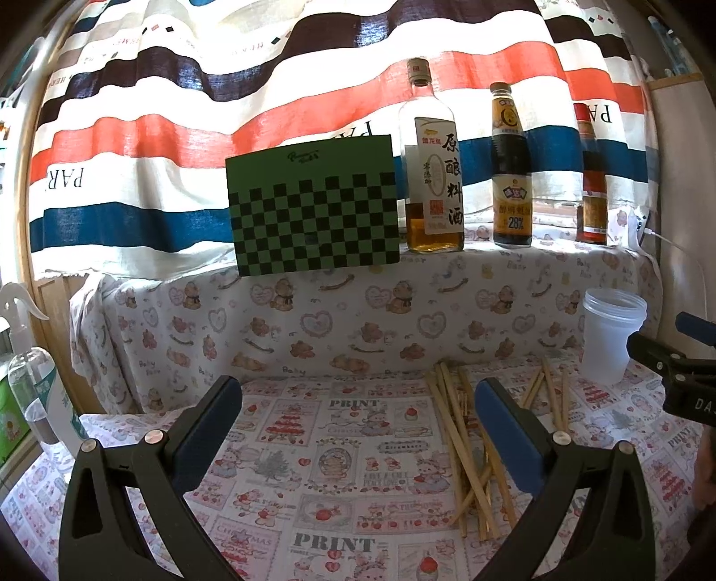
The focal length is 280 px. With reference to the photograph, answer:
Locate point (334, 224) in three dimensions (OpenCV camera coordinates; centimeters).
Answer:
(-2.2, -7.4, 26.4)

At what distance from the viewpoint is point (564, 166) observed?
0.836 ft

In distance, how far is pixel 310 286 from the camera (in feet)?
0.989

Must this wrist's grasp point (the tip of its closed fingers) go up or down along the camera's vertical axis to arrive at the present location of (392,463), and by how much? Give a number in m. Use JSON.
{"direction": "down", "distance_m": 0.103}

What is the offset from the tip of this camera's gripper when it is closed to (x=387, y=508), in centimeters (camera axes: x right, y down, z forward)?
(2.3, 11.6, 2.4)

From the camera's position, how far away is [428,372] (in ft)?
1.081

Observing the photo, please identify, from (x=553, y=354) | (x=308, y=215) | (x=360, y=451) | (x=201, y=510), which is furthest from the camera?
(x=553, y=354)

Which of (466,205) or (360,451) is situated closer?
(360,451)

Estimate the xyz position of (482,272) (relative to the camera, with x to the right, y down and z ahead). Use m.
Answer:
(0.148, -0.030, 0.299)

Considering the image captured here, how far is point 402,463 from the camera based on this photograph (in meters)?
0.198

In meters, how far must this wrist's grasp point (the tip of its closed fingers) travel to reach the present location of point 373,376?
0.216

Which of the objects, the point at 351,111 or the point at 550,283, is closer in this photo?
the point at 550,283

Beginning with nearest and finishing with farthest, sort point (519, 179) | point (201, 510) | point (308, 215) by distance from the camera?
point (201, 510), point (308, 215), point (519, 179)

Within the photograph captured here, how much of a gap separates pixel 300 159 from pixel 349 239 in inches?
3.76

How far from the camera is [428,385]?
0.998 feet

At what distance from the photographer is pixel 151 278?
30.5 centimetres

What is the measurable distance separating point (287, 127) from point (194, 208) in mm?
166

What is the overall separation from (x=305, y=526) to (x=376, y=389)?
186 millimetres

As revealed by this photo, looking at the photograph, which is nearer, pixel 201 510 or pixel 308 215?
pixel 201 510

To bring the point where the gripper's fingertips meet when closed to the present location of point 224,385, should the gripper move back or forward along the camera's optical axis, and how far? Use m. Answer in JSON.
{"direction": "back", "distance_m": 0.038}

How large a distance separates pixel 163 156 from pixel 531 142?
50.0 centimetres

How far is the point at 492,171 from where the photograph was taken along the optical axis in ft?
1.067

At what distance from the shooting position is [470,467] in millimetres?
179

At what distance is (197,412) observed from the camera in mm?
77

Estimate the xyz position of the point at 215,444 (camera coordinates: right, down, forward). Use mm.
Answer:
(-50, 52, 78)

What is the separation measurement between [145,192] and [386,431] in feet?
1.420

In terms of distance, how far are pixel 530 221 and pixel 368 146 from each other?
24.4 centimetres
